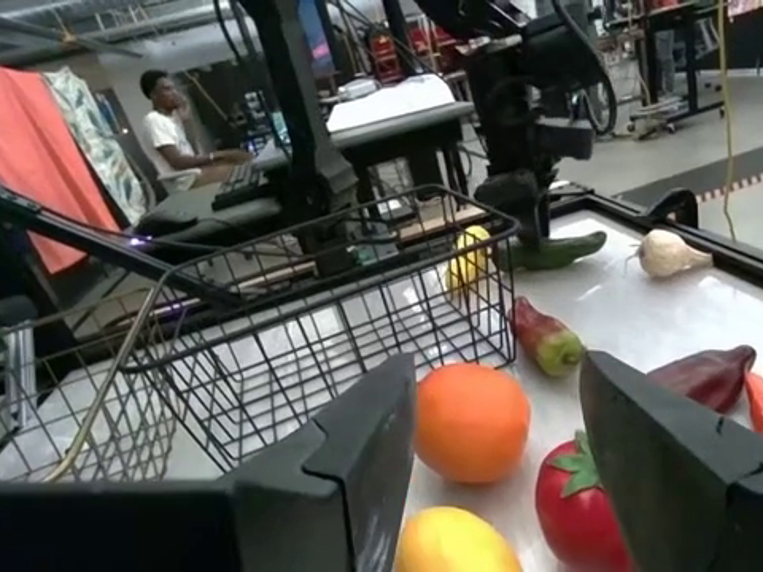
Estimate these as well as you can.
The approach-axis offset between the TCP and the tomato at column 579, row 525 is 0.082 m.
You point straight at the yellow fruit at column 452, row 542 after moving 0.009 m left and 0.136 m down.
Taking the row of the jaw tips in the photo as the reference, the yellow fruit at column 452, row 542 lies below it.
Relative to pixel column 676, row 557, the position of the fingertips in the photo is higher.
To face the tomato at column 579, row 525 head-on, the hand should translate 0.047 m right and 0.123 m down.
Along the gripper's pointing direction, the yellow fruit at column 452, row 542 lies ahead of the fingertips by 0.084 m.
